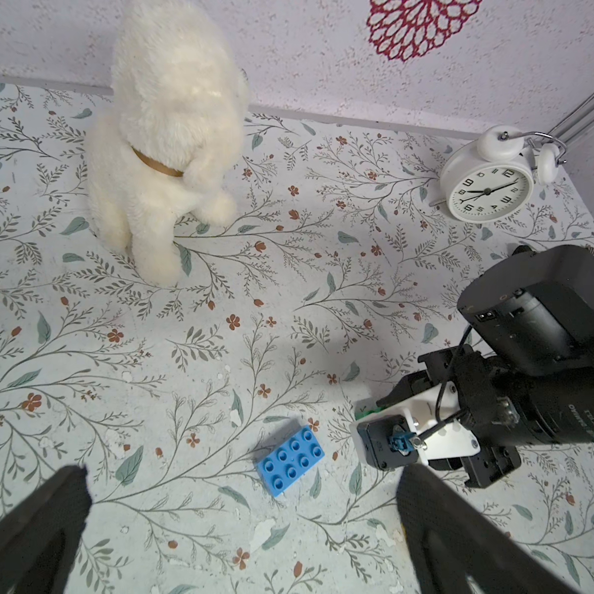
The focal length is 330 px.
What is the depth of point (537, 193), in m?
0.591
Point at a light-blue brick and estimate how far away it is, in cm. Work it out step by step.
Location: (291, 461)
Edge pixels: (264, 482), (317, 440)
Span in the image = √((317 - 264)² + (482 - 440)²) = 68 px
Actual span ≈ 6.3 cm
Depth = focal length × actual span / span in the image = 330 × 6.3 / 68 = 30.6 cm
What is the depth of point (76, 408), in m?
0.308
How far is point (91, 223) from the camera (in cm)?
38.1
